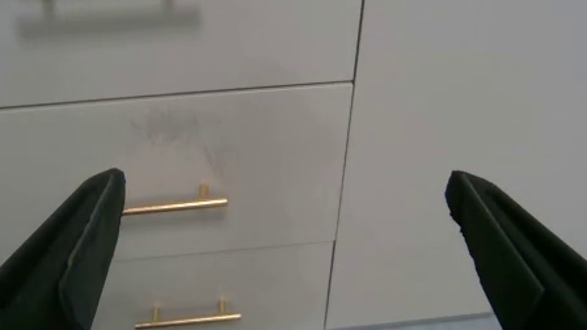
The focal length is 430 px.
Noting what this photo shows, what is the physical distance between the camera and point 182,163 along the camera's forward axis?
16.78 inches

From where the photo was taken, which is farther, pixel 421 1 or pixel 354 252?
pixel 354 252

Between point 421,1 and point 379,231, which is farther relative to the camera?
point 379,231

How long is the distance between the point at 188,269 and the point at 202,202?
0.14 m

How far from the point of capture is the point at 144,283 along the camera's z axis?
54.1cm

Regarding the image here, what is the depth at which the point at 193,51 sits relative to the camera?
1.173ft

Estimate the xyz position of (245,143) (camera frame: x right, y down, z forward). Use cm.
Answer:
(-4.9, -2.1, 42.5)

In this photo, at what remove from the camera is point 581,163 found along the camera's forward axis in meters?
0.53

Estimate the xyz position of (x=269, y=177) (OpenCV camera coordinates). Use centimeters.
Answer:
(-2.7, 1.4, 45.9)

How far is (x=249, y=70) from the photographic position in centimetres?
37.7

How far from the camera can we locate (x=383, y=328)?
2.548 ft

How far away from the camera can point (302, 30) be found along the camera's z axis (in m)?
0.36

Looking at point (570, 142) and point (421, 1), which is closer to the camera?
point (421, 1)

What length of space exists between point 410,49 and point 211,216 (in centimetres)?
27.0

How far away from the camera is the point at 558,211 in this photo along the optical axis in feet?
1.92

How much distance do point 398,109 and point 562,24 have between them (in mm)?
153

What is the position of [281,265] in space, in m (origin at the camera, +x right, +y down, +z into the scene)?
(-0.018, 0.134, 0.562)

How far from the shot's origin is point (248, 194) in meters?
0.47

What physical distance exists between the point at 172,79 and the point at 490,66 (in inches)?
11.52

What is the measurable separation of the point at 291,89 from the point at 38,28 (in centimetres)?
21.2

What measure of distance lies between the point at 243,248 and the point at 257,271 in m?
0.05
